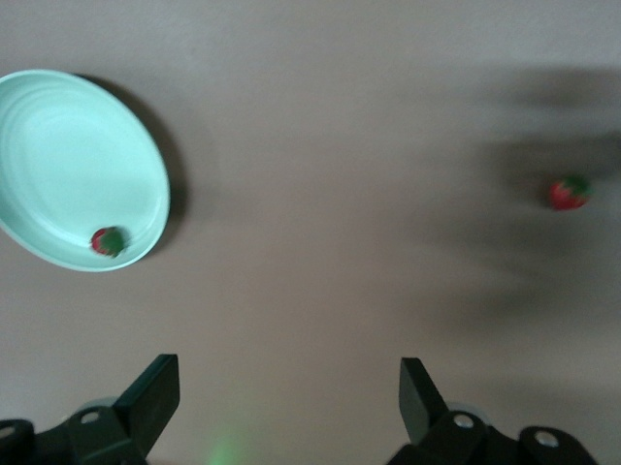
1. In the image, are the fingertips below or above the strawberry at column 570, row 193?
Below
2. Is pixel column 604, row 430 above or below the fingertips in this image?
Below
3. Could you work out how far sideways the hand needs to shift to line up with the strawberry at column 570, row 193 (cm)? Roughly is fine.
Right by 24 cm
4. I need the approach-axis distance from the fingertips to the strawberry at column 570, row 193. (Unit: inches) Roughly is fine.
7 in
